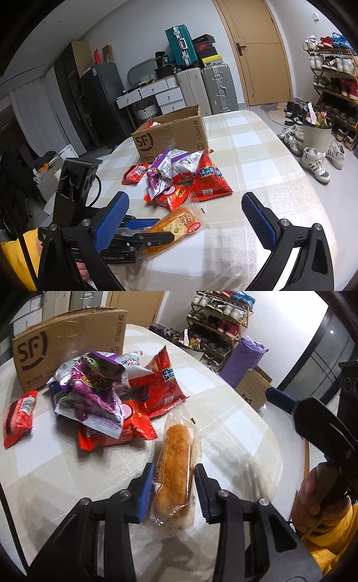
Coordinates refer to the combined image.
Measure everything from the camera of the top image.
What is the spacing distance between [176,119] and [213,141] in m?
0.166

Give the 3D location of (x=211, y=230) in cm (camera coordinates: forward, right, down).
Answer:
(19.4, 4.2, 12.1)

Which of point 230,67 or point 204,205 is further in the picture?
point 230,67

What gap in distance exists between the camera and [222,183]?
24.0 centimetres

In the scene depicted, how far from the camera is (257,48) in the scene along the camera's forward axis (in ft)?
5.141

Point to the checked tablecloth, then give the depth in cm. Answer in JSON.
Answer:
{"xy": [257, 156], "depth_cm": 30.3}

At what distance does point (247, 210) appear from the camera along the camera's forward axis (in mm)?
94

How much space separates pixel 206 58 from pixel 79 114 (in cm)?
256.6

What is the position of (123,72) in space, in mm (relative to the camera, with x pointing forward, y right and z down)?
(2008, -1129, -1496)

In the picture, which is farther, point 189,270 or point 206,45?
point 206,45

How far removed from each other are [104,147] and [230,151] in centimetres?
276.5

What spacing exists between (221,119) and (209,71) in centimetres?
129.2

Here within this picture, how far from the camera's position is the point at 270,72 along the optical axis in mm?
1782

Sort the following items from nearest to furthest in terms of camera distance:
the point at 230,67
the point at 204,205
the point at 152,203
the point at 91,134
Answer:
the point at 204,205 → the point at 152,203 → the point at 230,67 → the point at 91,134

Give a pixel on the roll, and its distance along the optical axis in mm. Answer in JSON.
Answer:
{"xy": [176, 228], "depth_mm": 191}

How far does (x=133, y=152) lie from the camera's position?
0.555 meters

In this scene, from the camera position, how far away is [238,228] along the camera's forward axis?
0.594ft

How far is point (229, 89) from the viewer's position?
158.4cm

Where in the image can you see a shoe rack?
[331,74]

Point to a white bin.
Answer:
(317, 139)

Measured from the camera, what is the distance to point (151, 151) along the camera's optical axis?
0.395 m
